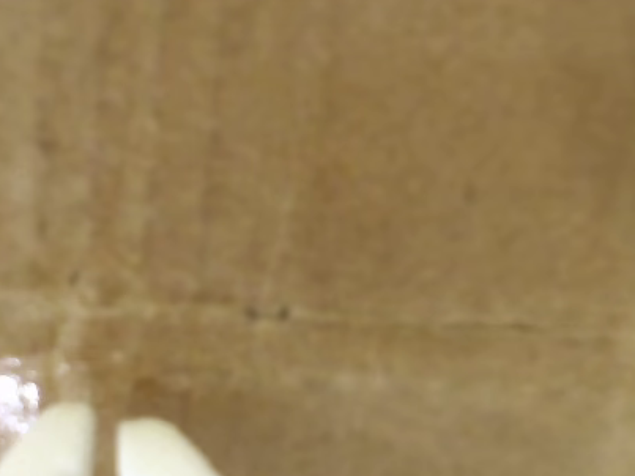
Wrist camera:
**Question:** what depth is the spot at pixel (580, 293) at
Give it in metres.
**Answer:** 0.123

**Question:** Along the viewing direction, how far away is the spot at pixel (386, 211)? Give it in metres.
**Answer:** 0.115

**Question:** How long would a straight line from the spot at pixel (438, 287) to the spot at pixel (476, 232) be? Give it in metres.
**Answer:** 0.006

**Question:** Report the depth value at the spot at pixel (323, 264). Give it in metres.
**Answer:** 0.117

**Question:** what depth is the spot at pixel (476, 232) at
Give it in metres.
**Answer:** 0.116

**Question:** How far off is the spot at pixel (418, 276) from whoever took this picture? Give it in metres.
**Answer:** 0.119

